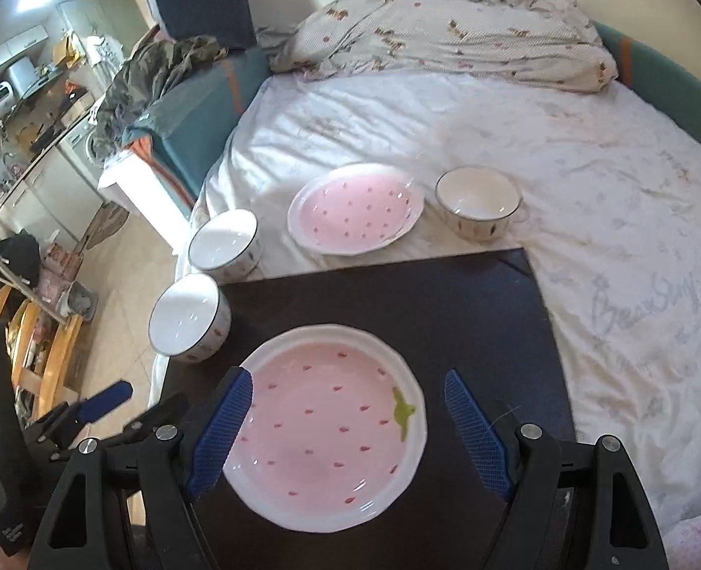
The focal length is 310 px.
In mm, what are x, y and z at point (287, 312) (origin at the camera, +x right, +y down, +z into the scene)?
(-78, 34, 368)

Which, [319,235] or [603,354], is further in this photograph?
[319,235]

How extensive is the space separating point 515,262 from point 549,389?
162 mm

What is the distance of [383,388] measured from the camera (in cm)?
27.1

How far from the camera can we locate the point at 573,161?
405 mm

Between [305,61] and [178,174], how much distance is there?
80.7 cm

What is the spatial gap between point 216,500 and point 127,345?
43.36 inches

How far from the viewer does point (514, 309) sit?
30.7 centimetres

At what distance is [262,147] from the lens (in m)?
0.606

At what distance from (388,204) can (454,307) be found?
0.651 feet

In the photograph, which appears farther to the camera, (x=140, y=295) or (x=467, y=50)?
(x=140, y=295)

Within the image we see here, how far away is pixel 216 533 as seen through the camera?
0.725 feet

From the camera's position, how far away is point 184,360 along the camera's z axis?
0.309m

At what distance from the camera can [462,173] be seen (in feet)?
1.256

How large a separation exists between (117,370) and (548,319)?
1.395 meters

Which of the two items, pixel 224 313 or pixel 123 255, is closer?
pixel 224 313

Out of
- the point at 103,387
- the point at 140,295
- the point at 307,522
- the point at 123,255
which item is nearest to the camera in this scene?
the point at 307,522

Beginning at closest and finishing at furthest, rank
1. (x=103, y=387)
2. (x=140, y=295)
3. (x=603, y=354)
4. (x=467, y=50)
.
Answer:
(x=603, y=354) → (x=467, y=50) → (x=103, y=387) → (x=140, y=295)

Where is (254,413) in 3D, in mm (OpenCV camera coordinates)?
(-99, 132, 283)

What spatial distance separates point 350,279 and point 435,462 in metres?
0.234

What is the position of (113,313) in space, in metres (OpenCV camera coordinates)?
(-1.156, 0.134, 1.155)

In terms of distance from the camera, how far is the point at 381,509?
0.188m

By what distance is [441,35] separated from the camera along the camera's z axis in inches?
26.80
